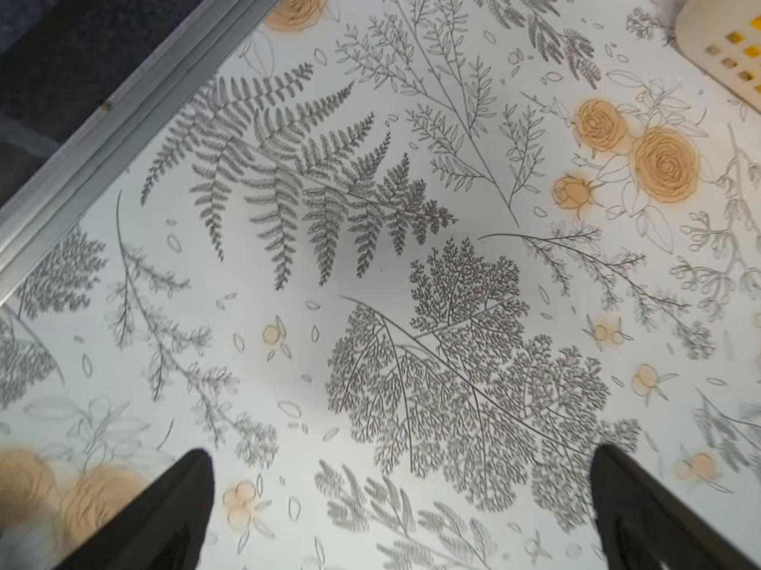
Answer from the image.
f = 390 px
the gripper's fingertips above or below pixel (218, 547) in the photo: above
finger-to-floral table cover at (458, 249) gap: 11.0 cm
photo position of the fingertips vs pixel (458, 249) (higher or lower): lower
